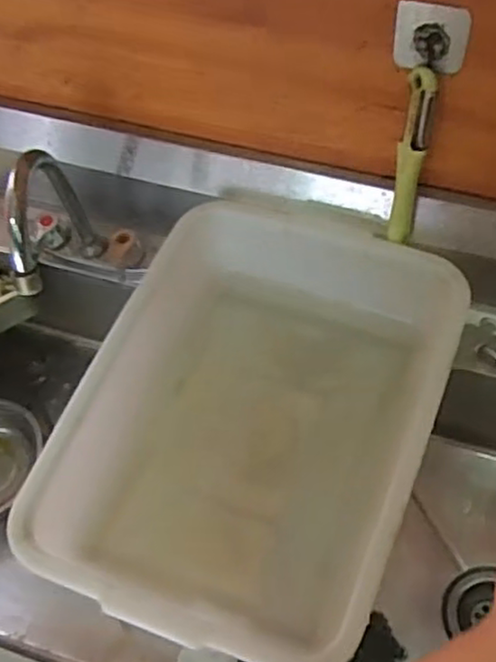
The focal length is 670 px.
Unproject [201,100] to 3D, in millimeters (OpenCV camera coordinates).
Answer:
(-44, -224, 679)

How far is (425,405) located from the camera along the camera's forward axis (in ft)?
1.86

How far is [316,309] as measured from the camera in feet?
2.30

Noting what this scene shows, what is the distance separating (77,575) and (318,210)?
405 mm

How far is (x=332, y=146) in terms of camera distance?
2.173ft

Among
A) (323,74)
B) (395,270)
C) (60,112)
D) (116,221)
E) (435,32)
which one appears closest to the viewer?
(435,32)

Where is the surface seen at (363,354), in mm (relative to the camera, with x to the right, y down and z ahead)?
(121, 25, 693)

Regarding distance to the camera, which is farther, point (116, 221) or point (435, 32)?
point (116, 221)

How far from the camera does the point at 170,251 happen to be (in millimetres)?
677

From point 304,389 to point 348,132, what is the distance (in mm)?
255

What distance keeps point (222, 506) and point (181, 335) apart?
0.18 m

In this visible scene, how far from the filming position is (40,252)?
2.567 ft

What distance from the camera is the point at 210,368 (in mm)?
695

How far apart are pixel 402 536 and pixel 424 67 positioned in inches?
20.55

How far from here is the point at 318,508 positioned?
0.63m

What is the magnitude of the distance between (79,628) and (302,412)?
36.4cm

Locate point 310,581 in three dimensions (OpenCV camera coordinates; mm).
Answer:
(58, 230, 601)

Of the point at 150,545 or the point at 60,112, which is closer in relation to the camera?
the point at 150,545

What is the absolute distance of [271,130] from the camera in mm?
677

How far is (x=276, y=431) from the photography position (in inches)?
26.50

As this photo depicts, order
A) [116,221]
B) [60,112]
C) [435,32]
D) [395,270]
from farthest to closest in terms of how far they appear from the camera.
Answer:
[116,221], [60,112], [395,270], [435,32]

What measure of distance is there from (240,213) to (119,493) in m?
0.30
